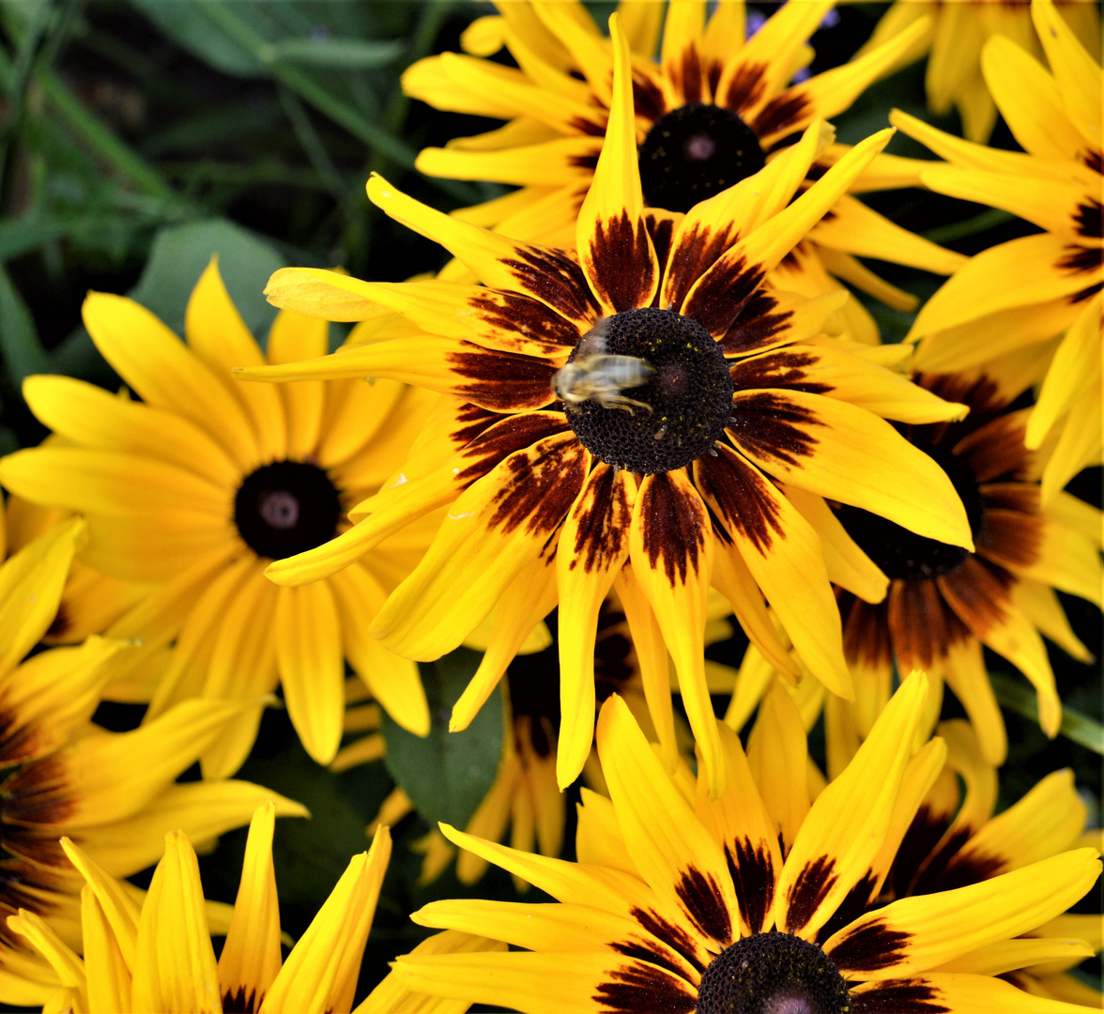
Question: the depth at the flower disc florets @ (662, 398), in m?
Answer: 0.198 m.

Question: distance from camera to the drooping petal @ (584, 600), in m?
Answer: 0.204 m.

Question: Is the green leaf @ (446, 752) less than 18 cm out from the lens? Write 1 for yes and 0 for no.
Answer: 0

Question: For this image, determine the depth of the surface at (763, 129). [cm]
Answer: 24.3 cm.

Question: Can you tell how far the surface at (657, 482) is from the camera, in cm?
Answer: 20.8 cm.

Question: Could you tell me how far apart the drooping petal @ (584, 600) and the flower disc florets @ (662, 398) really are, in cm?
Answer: 2.5 cm.

